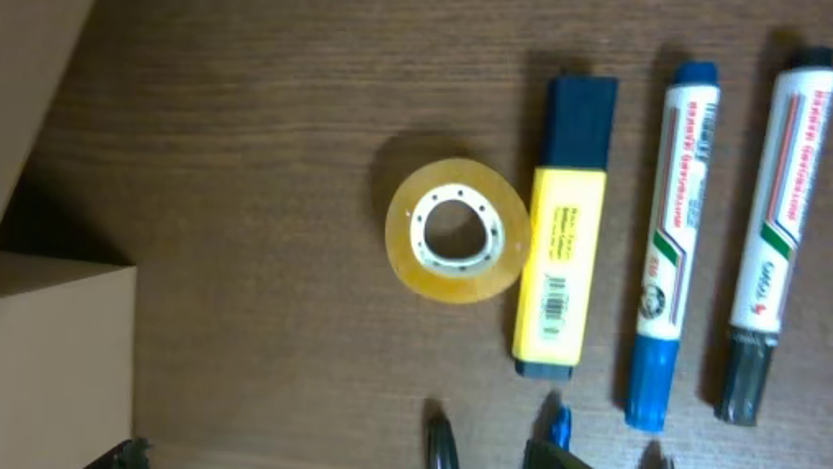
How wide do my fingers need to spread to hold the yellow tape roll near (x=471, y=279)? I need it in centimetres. 5.5
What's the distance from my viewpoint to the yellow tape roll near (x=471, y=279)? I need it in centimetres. 20.8
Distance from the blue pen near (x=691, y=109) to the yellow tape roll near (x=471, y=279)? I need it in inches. 3.9
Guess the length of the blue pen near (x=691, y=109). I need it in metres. 0.140
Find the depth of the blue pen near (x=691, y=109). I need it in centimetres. 19.0
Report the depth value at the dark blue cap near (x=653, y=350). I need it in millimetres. 206
